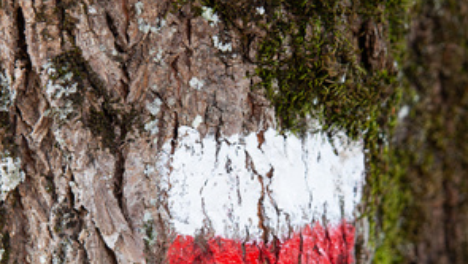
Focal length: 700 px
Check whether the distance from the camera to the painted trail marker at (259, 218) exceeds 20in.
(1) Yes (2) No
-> 2
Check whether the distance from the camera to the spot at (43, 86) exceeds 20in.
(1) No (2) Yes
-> 1
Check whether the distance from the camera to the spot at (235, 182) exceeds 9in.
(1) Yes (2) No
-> 1
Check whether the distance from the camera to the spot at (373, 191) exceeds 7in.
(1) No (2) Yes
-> 2
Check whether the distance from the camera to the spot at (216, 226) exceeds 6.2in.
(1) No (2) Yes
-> 2
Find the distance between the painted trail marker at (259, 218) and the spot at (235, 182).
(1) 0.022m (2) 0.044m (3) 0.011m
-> 1
